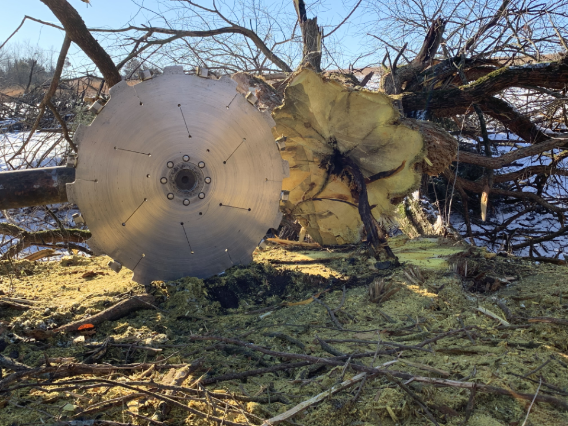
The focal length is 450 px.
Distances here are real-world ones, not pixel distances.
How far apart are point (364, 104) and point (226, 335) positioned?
2602 mm

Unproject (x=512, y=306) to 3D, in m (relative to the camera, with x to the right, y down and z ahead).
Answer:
(1.59, 0.65, 3.14)

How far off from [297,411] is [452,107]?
6020 mm

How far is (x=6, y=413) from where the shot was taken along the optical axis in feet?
6.32

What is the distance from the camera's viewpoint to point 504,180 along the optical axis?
7230 millimetres

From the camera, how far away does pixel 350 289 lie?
12.1ft

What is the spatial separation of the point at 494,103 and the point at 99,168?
612 centimetres

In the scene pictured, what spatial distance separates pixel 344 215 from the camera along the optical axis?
5000mm

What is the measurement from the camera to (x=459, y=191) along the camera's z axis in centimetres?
776

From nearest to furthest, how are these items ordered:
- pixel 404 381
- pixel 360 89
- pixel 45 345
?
1. pixel 404 381
2. pixel 45 345
3. pixel 360 89

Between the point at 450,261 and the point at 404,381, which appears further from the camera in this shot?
the point at 450,261

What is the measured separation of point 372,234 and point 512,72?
377 centimetres

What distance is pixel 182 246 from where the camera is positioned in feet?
12.0

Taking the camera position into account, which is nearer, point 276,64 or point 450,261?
point 450,261

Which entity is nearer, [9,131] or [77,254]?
[77,254]

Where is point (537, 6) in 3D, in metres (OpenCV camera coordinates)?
(3.81, -3.10, 6.74)

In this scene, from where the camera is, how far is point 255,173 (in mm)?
3760

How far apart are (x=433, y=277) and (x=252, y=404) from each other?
228 cm

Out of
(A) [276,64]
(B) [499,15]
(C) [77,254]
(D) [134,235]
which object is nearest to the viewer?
(D) [134,235]

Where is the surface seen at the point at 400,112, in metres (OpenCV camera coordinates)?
(1.16, -1.00, 4.49)

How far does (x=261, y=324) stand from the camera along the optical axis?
9.97 ft

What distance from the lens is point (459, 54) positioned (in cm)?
738

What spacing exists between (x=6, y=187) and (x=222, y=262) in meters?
1.74
